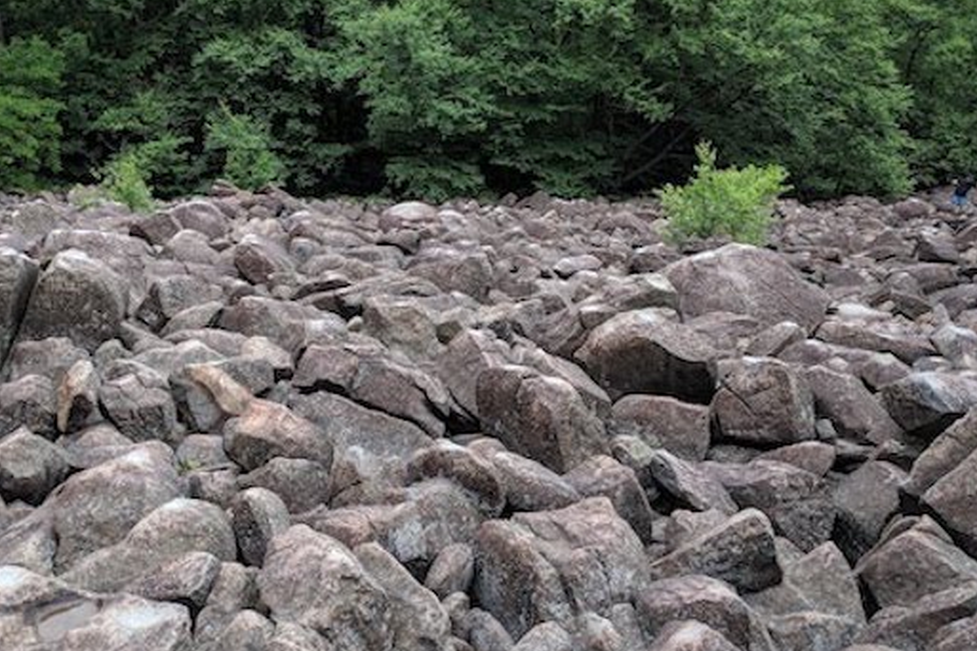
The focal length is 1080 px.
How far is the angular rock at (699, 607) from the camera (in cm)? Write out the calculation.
Opposite edges: (635, 600), (756, 618)
Physical size: about 37.6 cm
Size in pixels = sqrt((756 - 635)^2 + (618 - 600)^2) = 122 px
Distance = focal length * physical size / size in pixels = 1080 * 37.6 / 122 = 332.9 cm
